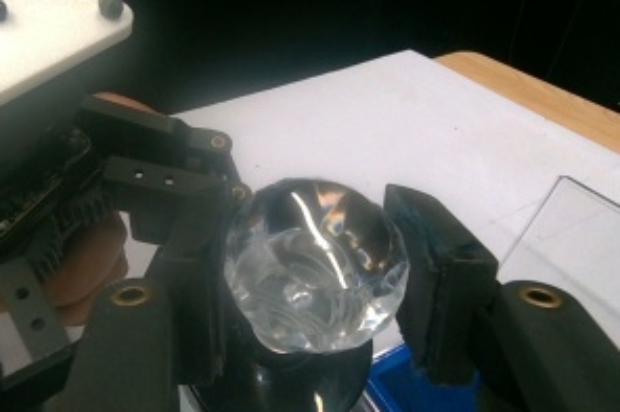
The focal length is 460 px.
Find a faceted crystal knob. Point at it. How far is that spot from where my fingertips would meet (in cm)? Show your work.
Where the fingertips would meet: pixel (307, 235), depth ≈ 11.2 cm
Faceted crystal knob: pixel (317, 256), depth ≈ 8.9 cm
Forward = object depth − fingertip depth = 8.9 − 11.2 = -2.3 cm
Right of the fingertips ≈ 0.0 cm
Down from the fingertips ≈ 0.3 cm
Distance = √(forward² + right² + down²) = √((-2.3)² + 0.0² + 0.3²) = 2.3 cm
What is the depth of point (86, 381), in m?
0.054
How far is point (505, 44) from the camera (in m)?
1.325
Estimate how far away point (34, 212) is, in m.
0.129
